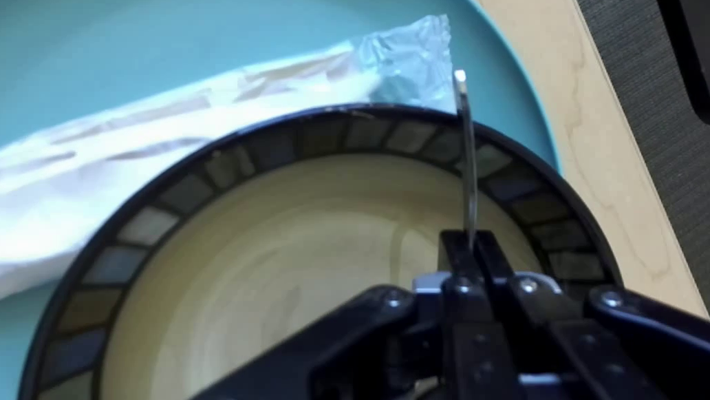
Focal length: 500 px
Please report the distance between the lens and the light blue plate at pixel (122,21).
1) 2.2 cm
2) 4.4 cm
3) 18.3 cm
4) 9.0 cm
3)
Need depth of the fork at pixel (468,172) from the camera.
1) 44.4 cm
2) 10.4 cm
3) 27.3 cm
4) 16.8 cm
4)
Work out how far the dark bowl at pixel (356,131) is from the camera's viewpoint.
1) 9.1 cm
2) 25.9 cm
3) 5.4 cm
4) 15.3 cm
4)
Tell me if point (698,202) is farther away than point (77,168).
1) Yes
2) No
1)
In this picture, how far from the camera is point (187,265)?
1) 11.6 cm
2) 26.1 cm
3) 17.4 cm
3)
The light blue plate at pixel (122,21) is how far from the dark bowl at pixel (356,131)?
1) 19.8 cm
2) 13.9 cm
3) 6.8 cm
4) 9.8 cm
4)
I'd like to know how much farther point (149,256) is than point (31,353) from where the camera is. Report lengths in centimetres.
2.1 cm
